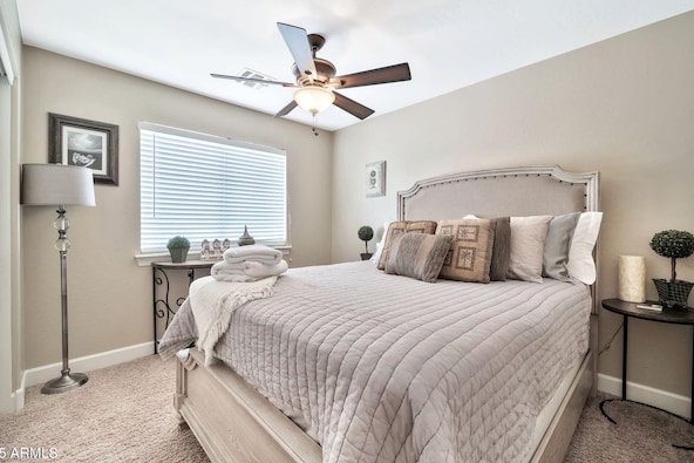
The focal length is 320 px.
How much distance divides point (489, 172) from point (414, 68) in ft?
3.62

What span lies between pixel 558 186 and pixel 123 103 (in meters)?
3.66

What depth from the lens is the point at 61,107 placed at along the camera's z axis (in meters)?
2.48

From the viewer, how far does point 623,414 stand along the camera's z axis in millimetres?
2016

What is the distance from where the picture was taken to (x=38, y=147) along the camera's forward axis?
2.40 meters

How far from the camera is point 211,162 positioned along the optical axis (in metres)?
3.35

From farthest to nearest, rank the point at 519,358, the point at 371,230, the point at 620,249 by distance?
the point at 371,230, the point at 620,249, the point at 519,358

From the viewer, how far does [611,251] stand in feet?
7.35

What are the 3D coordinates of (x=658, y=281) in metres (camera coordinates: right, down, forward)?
(1.91, 0.31, 1.94)

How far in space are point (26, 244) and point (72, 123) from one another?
0.98m

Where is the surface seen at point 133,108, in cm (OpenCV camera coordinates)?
(-191, -110, 282)

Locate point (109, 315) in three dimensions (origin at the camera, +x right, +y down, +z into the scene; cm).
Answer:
(-203, 72, 274)

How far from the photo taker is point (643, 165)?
2112 mm

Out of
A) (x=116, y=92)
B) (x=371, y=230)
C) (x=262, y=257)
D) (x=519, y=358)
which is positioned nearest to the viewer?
(x=519, y=358)

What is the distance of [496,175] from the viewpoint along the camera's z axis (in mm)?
2693

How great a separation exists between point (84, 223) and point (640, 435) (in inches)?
161

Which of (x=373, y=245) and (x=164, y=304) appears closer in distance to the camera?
(x=164, y=304)

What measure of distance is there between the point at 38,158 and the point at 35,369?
1584 mm

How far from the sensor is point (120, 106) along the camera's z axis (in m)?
2.75

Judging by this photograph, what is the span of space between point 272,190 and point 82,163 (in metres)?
1.80

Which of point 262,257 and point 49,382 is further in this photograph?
point 49,382

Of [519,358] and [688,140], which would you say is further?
[688,140]

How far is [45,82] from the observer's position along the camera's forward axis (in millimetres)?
2411
